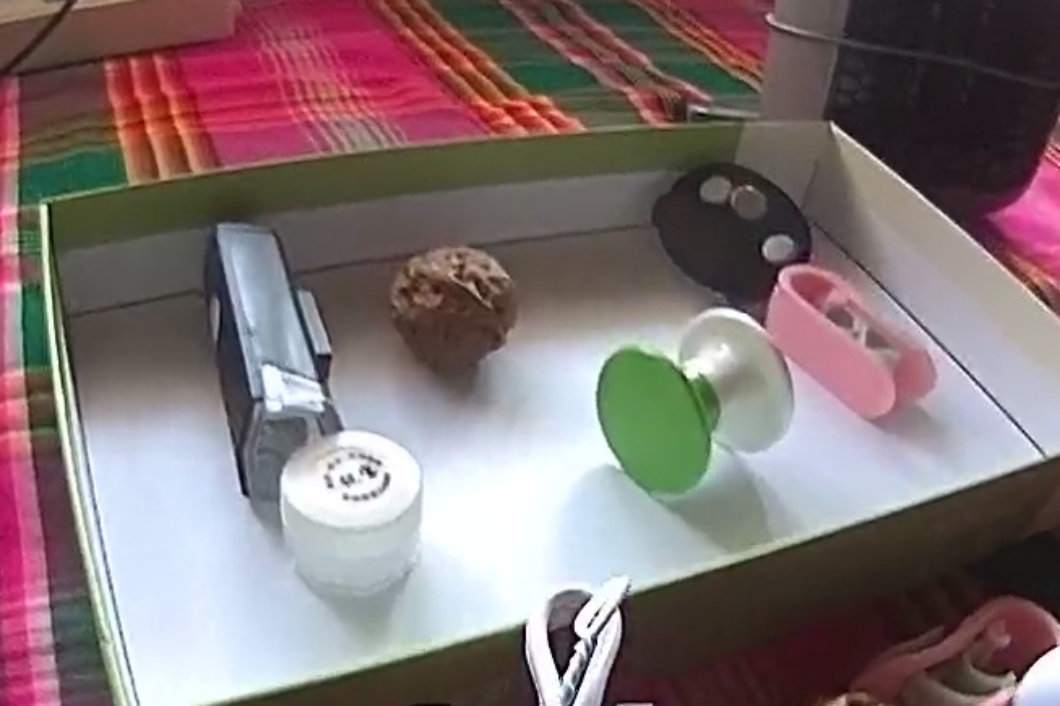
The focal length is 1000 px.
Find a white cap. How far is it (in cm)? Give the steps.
Position in the image: (353, 487)
Edges: (350, 430), (350, 593)
Span in the image = 593 - 430 = 163 px
Actual span ≈ 3.1 cm
Depth = focal length · actual span / span in the image = 1000 · 3.1 / 163 = 19.0 cm
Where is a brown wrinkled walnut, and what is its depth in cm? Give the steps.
Position in the image: (452, 305)
Edges: (412, 256), (492, 350)
Span in the image = √((492 - 412)² + (350 - 256)²) = 123 px
Actual span ≈ 2.9 cm
Depth = focal length · actual span / span in the image = 1000 · 2.9 / 123 = 23.6 cm
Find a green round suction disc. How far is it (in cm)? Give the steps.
Position in the image: (651, 408)
Edges: (618, 349), (692, 486)
Span in the image = √((692 - 618)² + (486 - 349)²) = 156 px
Actual span ≈ 3.3 cm
Depth = focal length · actual span / span in the image = 1000 · 3.3 / 156 = 21.2 cm
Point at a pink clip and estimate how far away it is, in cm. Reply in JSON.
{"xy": [857, 356], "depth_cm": 24.5}
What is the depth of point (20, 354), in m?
0.224
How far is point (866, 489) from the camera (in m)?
0.232
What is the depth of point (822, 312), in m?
0.262
